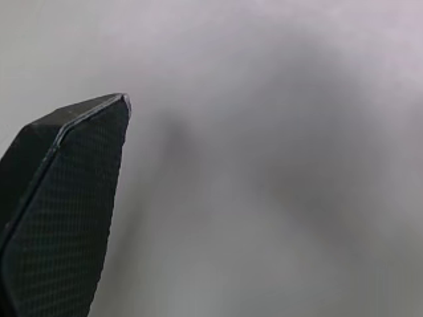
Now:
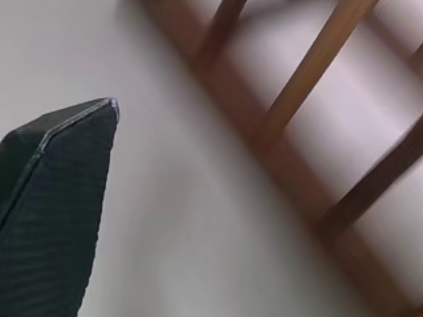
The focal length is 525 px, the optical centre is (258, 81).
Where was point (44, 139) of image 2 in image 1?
on the gripper
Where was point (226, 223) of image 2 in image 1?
out of view
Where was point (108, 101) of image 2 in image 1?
on the gripper
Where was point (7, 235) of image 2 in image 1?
on the gripper
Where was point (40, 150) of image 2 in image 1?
on the gripper
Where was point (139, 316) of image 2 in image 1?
out of view
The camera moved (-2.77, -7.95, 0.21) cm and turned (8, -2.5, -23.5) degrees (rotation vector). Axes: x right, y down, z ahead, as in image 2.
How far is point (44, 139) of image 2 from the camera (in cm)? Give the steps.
Same point in image 1: it moves with the camera, so can't triangulate
Estimated depth ~ 7.5 cm
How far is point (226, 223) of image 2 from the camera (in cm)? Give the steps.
Same point in image 1: out of view, so can't triangulate
Estimated depth ~ 16.9 cm
